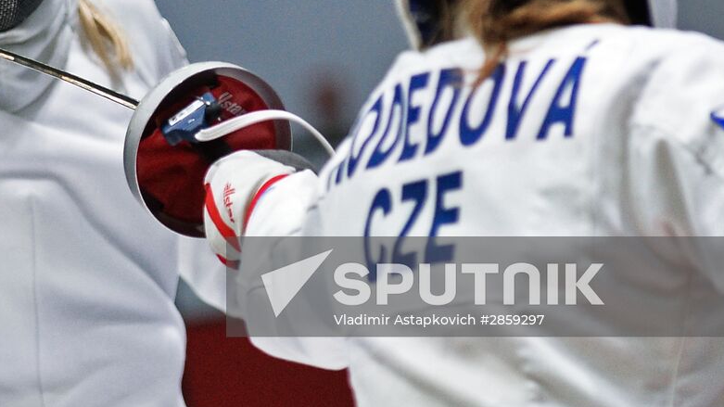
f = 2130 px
What depth would a depth sensor at the camera report for the white and red glove at column 240, row 196, in meters? Answer in JSON. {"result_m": 1.54}
